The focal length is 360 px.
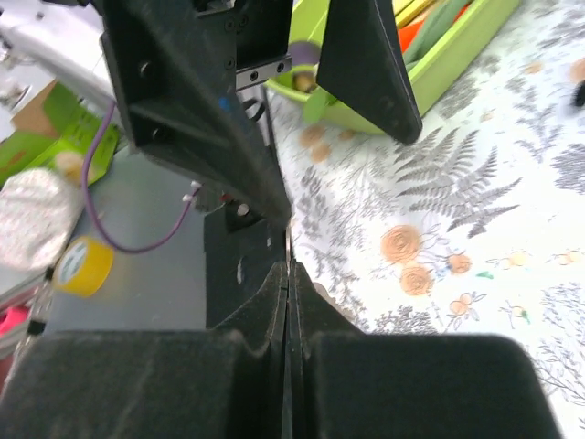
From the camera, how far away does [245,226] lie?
1.555ft

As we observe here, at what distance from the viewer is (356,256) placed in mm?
365

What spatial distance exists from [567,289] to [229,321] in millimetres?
277

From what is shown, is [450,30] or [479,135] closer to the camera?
[450,30]

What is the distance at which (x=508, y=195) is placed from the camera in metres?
0.313

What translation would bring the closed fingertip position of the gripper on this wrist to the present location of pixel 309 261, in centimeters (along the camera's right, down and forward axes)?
(1.9, 2.2, 24.4)

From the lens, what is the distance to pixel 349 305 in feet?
1.127

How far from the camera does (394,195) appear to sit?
375 mm

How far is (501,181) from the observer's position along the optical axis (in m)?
0.322

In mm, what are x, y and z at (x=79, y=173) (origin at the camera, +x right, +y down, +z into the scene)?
(-464, -109, 776)

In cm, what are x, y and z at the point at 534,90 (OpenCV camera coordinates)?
(23.6, -13.0, 34.6)

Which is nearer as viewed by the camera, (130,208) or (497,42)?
(497,42)

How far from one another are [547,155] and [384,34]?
0.740 ft

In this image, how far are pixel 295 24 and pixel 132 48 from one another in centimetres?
45.4

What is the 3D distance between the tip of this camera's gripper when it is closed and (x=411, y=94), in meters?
0.112

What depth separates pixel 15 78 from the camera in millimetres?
1145

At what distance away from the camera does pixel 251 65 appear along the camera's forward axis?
0.641 feet

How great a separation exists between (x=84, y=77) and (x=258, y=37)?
0.315 m

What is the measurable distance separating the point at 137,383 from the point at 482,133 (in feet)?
1.298

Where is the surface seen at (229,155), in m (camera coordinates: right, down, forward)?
(-0.025, -0.027, 0.140)

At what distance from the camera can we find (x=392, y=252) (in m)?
0.346

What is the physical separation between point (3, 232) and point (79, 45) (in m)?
0.482

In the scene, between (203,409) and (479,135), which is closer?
(203,409)

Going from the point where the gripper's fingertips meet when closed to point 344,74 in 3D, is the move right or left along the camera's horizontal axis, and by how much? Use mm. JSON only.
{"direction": "right", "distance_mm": 31}

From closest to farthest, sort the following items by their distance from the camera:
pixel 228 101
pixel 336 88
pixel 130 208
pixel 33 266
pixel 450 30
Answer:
pixel 228 101, pixel 336 88, pixel 450 30, pixel 130 208, pixel 33 266

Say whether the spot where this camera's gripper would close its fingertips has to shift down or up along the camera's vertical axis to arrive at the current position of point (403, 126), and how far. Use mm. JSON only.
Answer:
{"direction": "up", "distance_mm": 71}

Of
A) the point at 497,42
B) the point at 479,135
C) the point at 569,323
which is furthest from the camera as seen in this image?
the point at 497,42
